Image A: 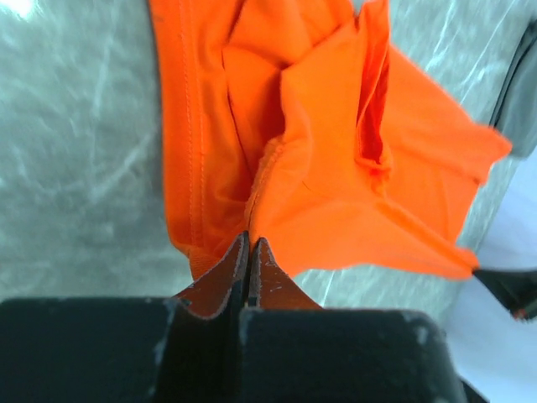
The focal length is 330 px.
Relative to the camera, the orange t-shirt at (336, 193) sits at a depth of 31.5 centimetres.
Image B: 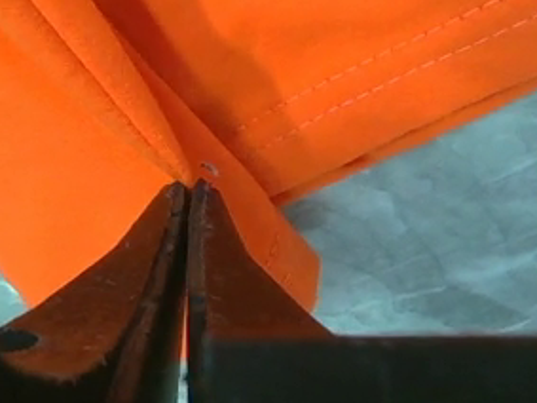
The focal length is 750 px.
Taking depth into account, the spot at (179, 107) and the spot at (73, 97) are 2.2 centimetres apart.
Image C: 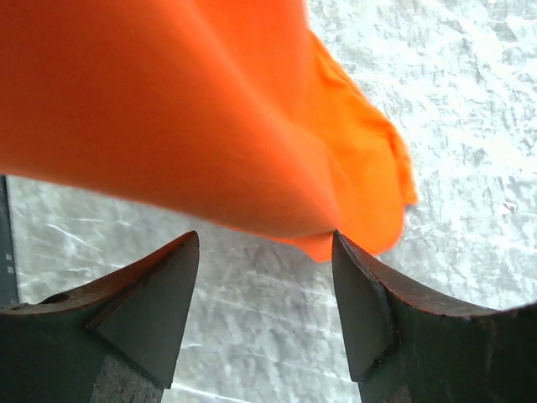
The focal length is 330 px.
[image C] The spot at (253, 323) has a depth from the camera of 27.4 centimetres.
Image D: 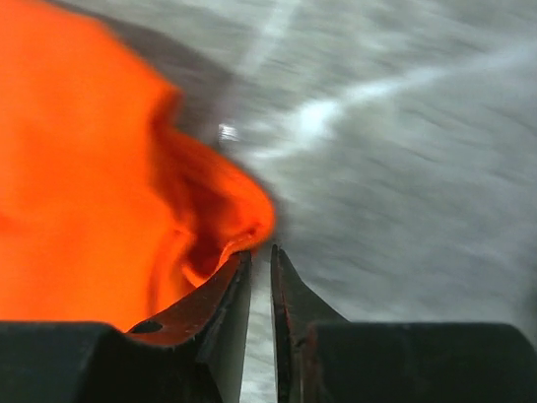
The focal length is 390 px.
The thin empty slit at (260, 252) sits 15.6 centimetres from the camera.
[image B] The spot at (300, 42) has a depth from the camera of 14.9 centimetres.
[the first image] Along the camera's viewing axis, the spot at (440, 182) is 47.9 centimetres out.
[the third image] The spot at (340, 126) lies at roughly 26.5 centimetres from the camera.
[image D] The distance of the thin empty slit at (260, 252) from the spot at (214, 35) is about 8.1 centimetres.
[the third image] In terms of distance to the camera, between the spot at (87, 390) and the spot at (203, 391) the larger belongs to the spot at (203, 391).
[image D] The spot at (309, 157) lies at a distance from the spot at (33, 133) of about 9.7 centimetres.
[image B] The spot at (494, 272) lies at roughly 18.2 centimetres from the camera.
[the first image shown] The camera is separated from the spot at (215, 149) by 22.9 centimetres.
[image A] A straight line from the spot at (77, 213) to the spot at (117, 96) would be 7.4 centimetres long.
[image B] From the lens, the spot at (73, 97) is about 15.1 centimetres away.
